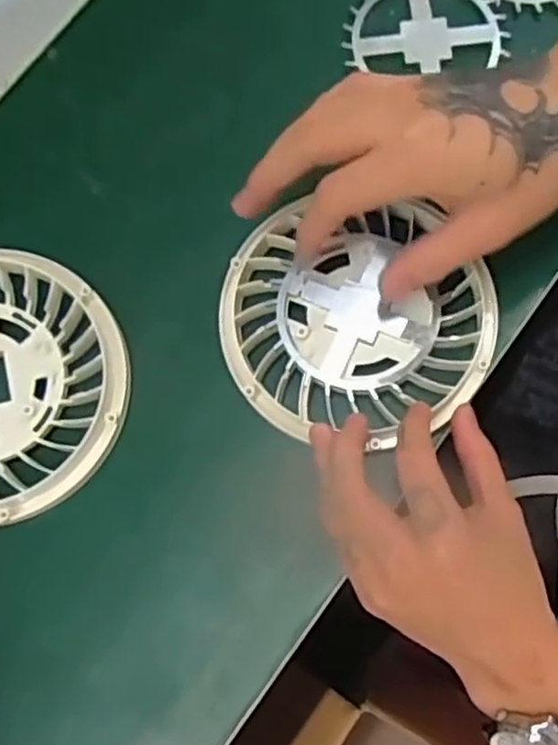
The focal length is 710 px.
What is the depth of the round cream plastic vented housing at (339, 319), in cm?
35.0
